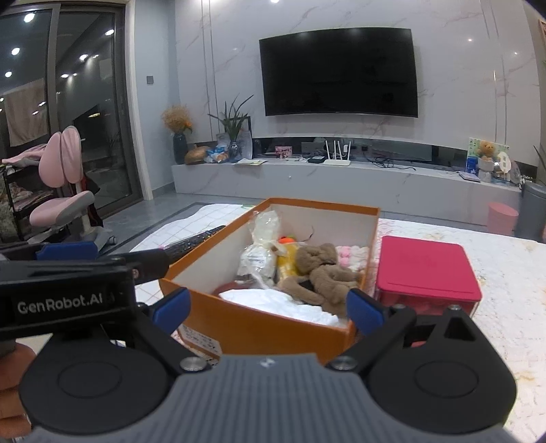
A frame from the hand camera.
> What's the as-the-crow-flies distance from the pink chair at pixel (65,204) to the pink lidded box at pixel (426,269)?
Looks like 1595 mm.
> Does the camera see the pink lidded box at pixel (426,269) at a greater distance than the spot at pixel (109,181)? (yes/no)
No
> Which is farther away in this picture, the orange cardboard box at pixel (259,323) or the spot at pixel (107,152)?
The spot at pixel (107,152) sits farther back.
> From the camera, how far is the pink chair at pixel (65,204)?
Estimated at 1102 mm.
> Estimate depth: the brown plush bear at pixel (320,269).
Maybe 357 mm.
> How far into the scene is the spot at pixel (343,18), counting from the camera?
1390 mm from the camera.
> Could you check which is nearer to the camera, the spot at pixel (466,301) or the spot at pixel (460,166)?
The spot at pixel (466,301).
